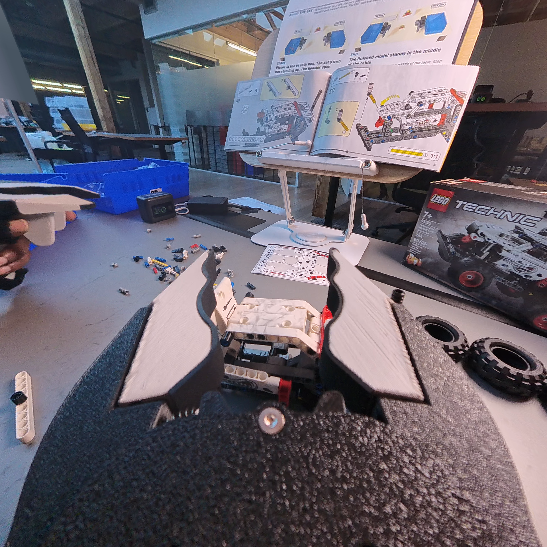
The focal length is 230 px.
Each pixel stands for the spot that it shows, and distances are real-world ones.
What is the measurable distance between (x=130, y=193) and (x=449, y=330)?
73.3cm

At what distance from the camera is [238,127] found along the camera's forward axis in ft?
1.488

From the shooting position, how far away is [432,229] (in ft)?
1.179

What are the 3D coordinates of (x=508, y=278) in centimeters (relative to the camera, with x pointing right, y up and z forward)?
(30.0, -0.6, 29.2)

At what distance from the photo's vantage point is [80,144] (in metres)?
3.005

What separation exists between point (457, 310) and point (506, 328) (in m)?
0.051

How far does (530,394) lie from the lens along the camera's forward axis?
20.8cm

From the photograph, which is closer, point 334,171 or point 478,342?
point 478,342

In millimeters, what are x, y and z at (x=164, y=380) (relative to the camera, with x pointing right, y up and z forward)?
(-30, -30, 64)

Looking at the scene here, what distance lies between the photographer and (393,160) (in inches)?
12.52

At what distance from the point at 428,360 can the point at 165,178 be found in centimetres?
79.1

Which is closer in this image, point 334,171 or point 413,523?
point 413,523

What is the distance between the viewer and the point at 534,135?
2.466m

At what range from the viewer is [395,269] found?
0.402m

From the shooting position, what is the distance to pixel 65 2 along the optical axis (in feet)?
11.531

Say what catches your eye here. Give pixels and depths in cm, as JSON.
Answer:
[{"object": "model", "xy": [272, 328], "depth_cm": 15.9}]

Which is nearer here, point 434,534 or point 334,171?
point 434,534
